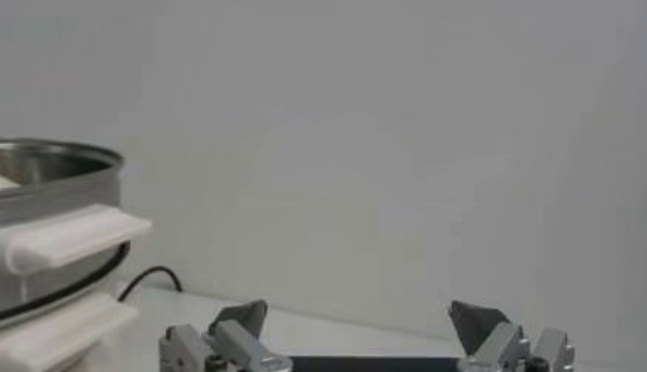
Checking: how far is the surface at (175, 187) from the surface at (379, 157)?
A) 28.1 cm
B) 61.2 cm
=> A
I'd like the distance from the camera to the surface at (299, 347).
A) 99.0 cm
B) 30.0 cm
C) 54.5 cm
=> C
Is the surface at (501, 37) farther from the camera than the surface at (247, 6), or is it the other way around?
A) the surface at (247, 6)
B) the surface at (501, 37)
=> A
Not the pixel distance, the real one: how far is the surface at (501, 37) from the surface at (299, 347)?
A) 39.6 cm
B) 59.1 cm
=> A
Which one's nearer, the surface at (415, 163) or the surface at (154, 58)?
A) the surface at (415, 163)
B) the surface at (154, 58)
=> A
